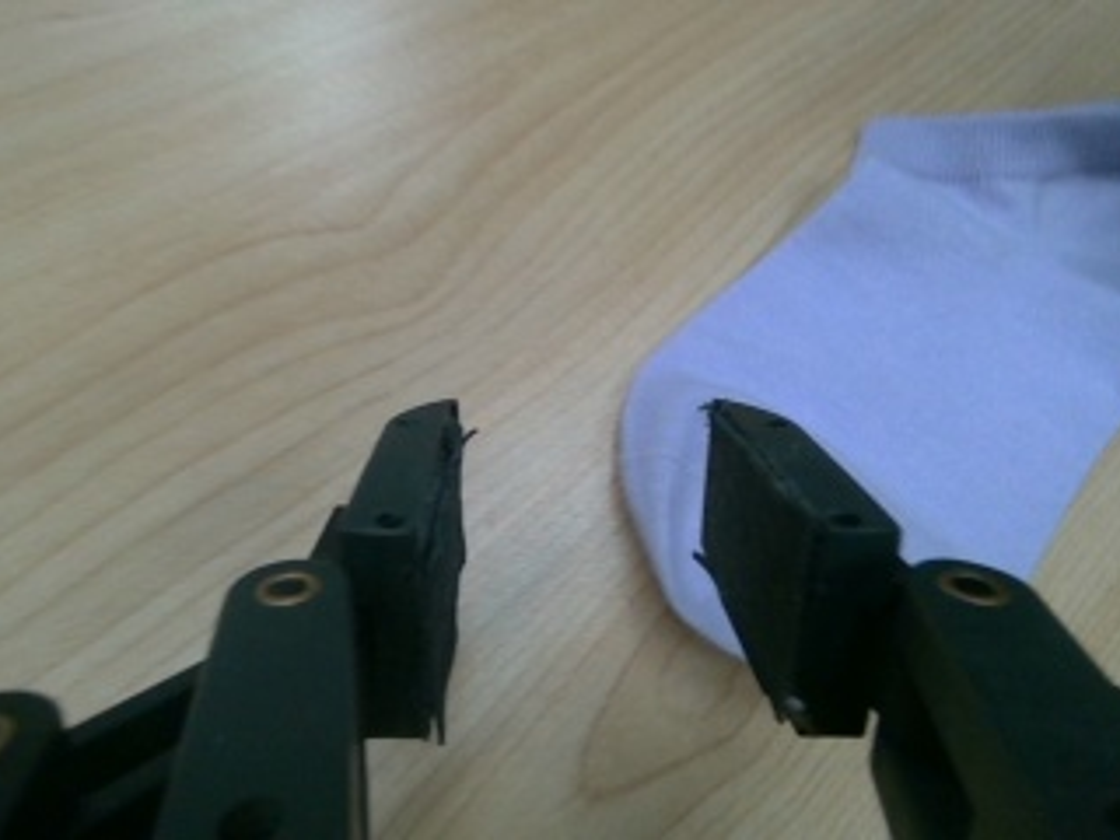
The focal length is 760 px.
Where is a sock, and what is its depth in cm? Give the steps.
Position in the image: (964, 323)
Edges: (791, 239), (1067, 502)
Apparent span = √((1067 - 791)² + (502 - 239)²) = 381 px
Actual span ≈ 8.2 cm
Depth = focal length × actual span / apparent span = 760 × 8.2 / 381 = 16.4 cm
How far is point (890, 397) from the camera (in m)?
0.163
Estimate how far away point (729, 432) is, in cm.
9.3
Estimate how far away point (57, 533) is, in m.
0.135
